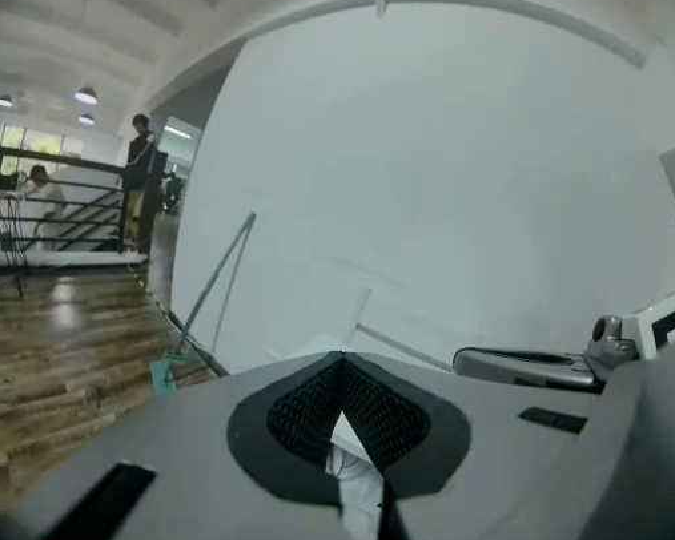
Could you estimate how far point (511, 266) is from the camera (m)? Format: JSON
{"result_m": 0.427}
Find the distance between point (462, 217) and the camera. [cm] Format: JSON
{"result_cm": 47.9}
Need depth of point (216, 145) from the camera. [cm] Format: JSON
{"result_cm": 89.8}
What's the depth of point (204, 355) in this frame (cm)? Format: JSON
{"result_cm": 100.3}
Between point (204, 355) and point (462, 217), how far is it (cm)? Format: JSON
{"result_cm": 138.0}
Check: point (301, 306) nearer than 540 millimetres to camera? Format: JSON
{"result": false}
